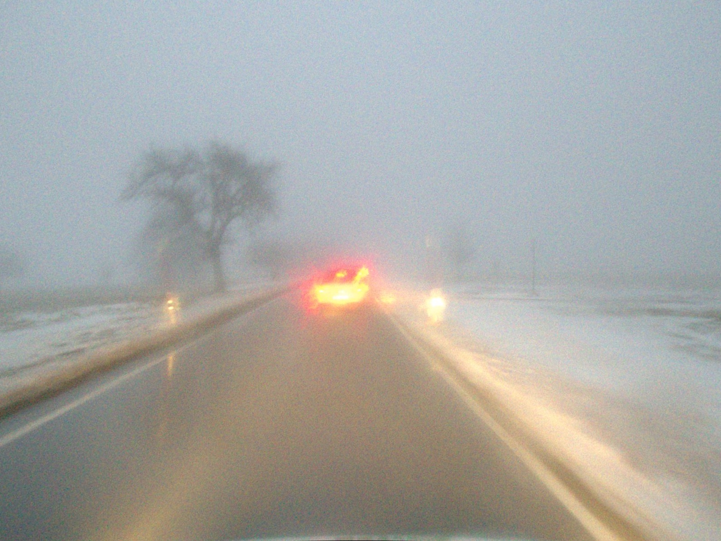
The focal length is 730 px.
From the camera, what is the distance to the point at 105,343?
14532mm

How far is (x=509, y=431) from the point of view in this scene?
23.0 feet

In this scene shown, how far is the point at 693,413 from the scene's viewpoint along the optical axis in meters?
8.12

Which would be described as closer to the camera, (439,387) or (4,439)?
(4,439)

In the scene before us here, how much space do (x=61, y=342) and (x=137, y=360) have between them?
3.80 meters

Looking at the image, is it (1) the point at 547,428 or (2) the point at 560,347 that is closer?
(1) the point at 547,428

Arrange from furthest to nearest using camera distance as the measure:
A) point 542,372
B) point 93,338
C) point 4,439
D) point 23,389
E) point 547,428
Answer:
point 93,338, point 542,372, point 23,389, point 547,428, point 4,439

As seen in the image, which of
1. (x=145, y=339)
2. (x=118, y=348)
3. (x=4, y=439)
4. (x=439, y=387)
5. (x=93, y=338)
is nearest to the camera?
(x=4, y=439)

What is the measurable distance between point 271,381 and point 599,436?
15.0 feet

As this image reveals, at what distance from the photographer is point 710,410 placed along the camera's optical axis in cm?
812

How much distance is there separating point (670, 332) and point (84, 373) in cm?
1328

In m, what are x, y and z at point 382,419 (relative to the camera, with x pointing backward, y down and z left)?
(-7.45, 1.45, -0.23)

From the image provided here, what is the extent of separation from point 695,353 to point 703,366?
166 cm

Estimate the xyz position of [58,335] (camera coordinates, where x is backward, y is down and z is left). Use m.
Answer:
(-18.02, 1.54, 7.51)

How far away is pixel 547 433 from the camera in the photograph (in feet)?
23.4

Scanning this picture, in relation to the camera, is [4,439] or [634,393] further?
[634,393]

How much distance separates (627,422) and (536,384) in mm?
2230

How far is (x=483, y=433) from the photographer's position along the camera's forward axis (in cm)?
682

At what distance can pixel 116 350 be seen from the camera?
42.0 ft

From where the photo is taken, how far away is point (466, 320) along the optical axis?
20.8 metres

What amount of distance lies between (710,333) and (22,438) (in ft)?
49.3

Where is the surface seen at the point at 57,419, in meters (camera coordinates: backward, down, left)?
(-7.31, 1.42, 3.05)

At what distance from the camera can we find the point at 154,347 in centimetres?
1378
